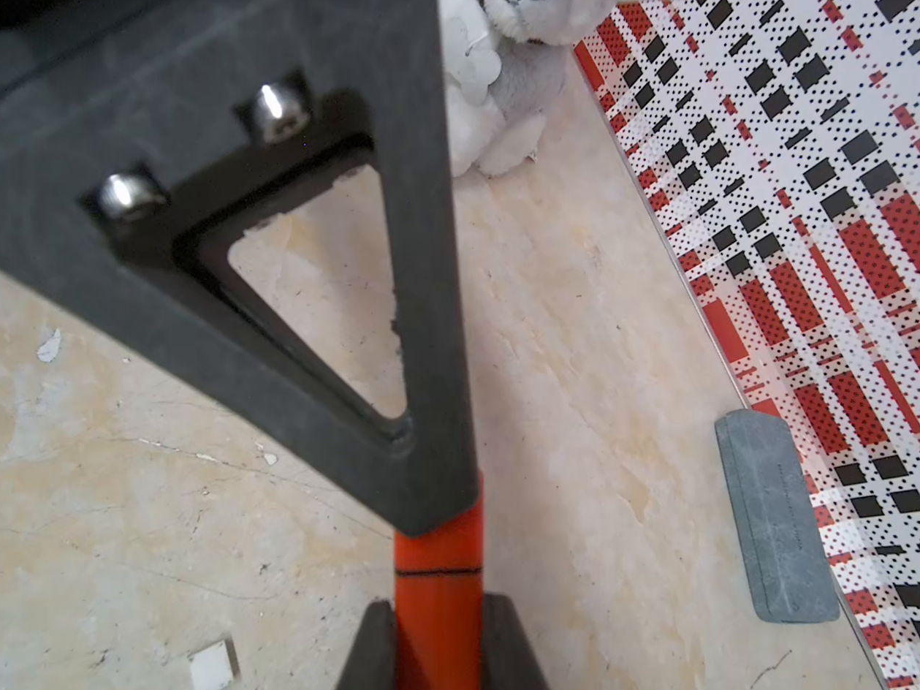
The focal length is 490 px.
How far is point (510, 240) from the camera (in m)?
0.432
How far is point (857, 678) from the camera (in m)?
0.426
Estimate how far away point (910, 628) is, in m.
0.461
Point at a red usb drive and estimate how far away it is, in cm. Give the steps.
Position in the image: (438, 558)
Opposite edges: (397, 630), (481, 630)
Size in pixels = 481 − 397 = 84 px
Actual size ≈ 1.6 cm
Depth = focal length × actual size ÷ size in pixels = 490 × 1.6 ÷ 84 = 9.3 cm
